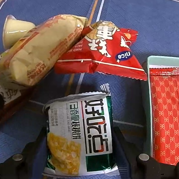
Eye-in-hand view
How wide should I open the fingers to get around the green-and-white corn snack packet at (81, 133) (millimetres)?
48 mm.
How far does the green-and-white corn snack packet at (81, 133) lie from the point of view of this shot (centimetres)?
9.9 cm.
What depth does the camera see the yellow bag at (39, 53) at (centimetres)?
9.5 cm.
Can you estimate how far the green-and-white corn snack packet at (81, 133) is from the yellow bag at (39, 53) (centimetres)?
6.5 cm.
